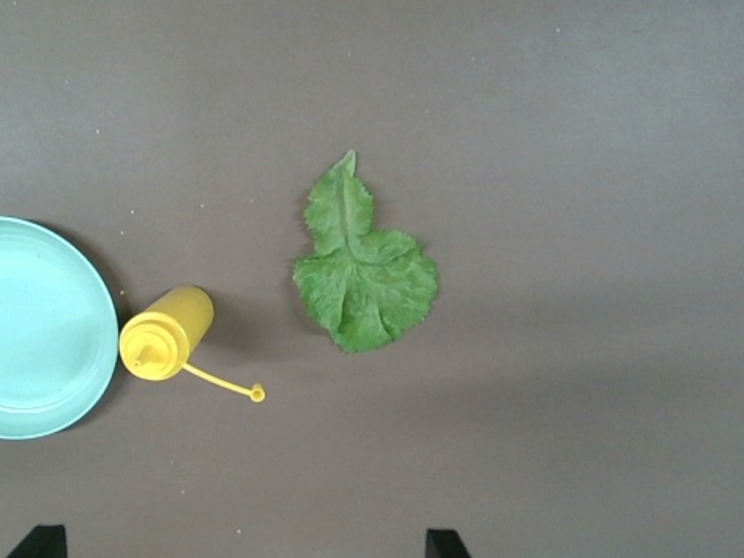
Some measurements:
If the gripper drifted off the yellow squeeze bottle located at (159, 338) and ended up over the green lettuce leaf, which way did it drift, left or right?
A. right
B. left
A
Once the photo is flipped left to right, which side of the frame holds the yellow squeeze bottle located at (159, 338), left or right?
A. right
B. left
A
